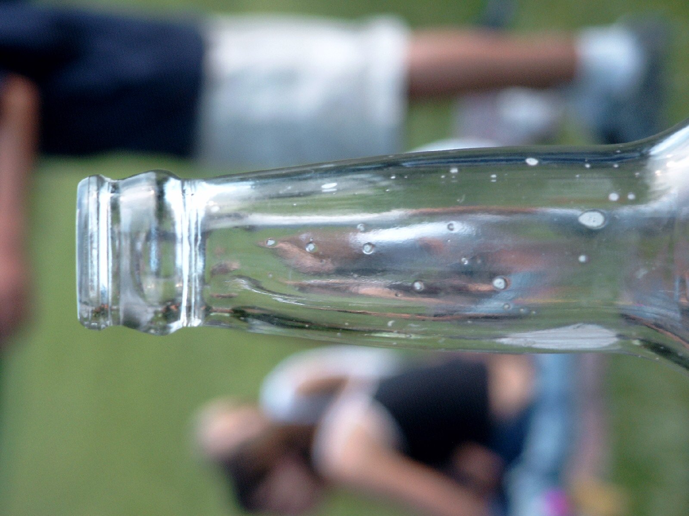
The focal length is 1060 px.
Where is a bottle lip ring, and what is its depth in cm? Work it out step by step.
Position in the image: (93, 251)
Opposite edges: (93, 175), (93, 328)
Size in pixels = 328 - 175 = 153 px
Physical size ~ 2.6 cm
Depth = focal length * physical size / size in pixels = 1060 * 2.6 / 153 = 18.0 cm
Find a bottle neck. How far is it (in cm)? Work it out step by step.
Position in the image: (138, 253)
Opposite edges: (134, 176), (143, 330)
Size in pixels = sqrt((143 - 134)**2 + (330 - 176)**2) = 154 px
Physical size ~ 2.6 cm
Depth = focal length * physical size / size in pixels = 1060 * 2.6 / 154 = 17.9 cm
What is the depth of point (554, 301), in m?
0.177
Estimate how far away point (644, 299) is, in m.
0.177
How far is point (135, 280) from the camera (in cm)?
17.9
